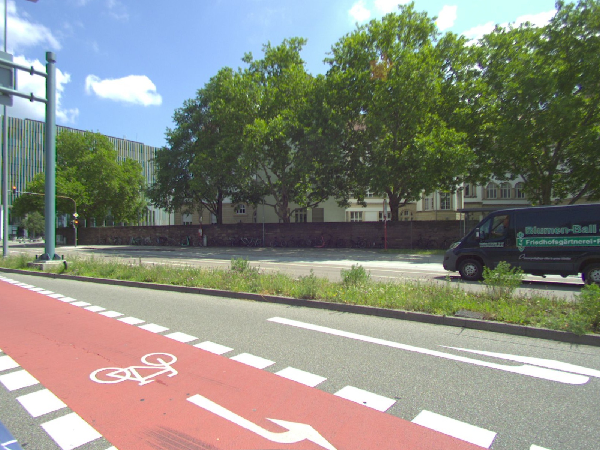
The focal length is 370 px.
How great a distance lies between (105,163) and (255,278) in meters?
46.9

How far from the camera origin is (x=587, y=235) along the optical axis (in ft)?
33.8

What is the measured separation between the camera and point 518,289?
6.69m

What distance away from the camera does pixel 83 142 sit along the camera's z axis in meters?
50.5

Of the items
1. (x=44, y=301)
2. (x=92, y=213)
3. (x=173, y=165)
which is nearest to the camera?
(x=44, y=301)

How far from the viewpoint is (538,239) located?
1075 centimetres

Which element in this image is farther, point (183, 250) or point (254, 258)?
point (183, 250)

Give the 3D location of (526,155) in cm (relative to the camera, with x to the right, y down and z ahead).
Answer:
(1551, -462, 2679)

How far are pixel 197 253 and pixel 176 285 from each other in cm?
2379

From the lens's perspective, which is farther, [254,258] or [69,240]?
[69,240]

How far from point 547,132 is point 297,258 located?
19599 millimetres

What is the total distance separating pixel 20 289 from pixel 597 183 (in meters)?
35.2

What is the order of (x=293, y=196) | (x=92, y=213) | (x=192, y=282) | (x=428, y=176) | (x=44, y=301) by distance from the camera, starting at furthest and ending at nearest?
(x=92, y=213)
(x=293, y=196)
(x=428, y=176)
(x=192, y=282)
(x=44, y=301)

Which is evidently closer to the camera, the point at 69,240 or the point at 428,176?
the point at 428,176

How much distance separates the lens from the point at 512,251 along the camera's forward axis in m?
11.1

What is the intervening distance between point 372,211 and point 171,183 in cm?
3532

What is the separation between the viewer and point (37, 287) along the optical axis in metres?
9.33

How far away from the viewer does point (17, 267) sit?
1284 cm

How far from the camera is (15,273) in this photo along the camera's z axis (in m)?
12.2

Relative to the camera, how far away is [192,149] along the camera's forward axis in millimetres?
33734

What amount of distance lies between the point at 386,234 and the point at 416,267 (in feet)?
28.4

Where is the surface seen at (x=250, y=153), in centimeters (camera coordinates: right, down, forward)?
(-359, -503, 2684)

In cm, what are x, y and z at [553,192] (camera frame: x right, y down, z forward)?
(2116, -266, 3286)
